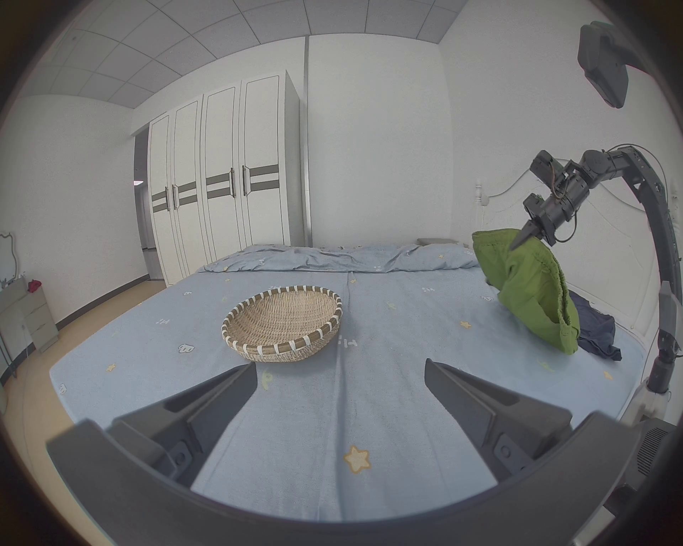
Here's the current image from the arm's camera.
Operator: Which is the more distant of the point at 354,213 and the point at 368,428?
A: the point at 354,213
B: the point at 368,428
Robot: A
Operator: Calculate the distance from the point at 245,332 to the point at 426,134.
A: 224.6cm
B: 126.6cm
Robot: A
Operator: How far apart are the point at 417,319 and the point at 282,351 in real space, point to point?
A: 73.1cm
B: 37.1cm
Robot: B
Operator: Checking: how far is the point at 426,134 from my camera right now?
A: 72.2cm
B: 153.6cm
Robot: B
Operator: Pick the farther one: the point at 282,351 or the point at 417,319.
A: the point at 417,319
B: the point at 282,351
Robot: A
